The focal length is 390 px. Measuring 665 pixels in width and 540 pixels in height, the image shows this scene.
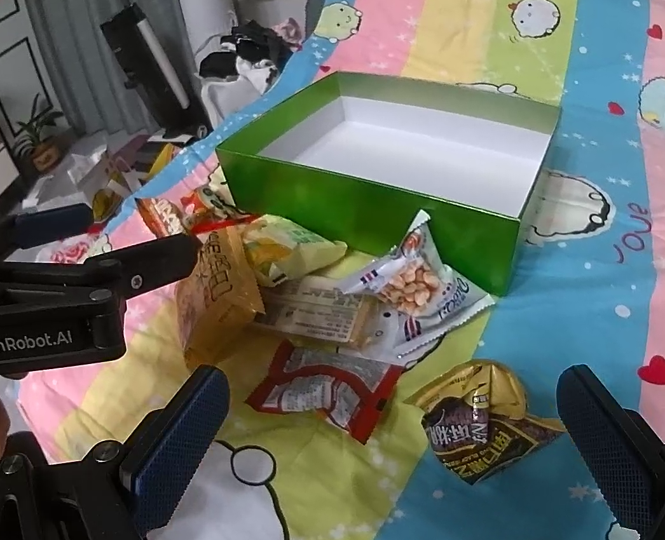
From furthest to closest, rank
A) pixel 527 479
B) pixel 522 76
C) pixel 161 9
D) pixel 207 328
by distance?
1. pixel 161 9
2. pixel 522 76
3. pixel 207 328
4. pixel 527 479

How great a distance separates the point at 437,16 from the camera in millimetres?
509

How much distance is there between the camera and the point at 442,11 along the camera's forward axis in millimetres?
503

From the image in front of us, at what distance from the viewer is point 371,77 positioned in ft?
1.363

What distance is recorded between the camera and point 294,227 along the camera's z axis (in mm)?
312

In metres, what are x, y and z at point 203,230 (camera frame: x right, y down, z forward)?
(-0.116, -0.033, 0.335)

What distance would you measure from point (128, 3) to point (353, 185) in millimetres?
1332

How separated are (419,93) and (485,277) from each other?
245 millimetres

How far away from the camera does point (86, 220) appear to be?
8.17 inches

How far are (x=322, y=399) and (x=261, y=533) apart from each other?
0.089 m

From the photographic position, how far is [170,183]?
1.432ft

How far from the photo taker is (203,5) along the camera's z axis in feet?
3.021

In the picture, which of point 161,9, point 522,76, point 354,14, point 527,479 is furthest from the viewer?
point 161,9

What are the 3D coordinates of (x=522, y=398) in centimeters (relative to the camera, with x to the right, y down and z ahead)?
(9.1, 6.5, 17.0)

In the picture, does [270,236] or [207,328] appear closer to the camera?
[207,328]

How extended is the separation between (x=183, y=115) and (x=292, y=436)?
56.37 inches

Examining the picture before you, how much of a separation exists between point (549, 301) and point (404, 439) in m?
0.145

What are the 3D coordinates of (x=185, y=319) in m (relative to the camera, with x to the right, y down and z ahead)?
(-0.104, 0.035, 0.263)

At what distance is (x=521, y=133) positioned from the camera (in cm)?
35.4

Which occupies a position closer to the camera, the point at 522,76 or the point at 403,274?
the point at 403,274

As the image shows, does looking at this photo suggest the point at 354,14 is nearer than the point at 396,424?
No

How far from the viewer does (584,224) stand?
297 millimetres

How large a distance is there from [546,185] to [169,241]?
0.343 metres
